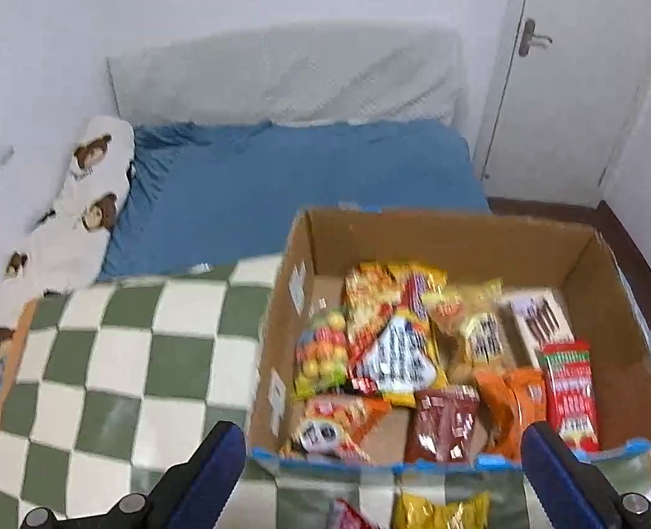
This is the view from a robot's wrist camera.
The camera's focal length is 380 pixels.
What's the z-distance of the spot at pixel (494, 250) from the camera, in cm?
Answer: 37.7
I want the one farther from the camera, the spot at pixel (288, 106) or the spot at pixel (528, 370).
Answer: spot at pixel (288, 106)
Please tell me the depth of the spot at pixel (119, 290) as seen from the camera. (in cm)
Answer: 42.0
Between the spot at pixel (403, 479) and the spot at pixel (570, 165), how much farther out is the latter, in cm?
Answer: 142.9
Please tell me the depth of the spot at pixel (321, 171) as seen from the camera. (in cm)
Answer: 123.1
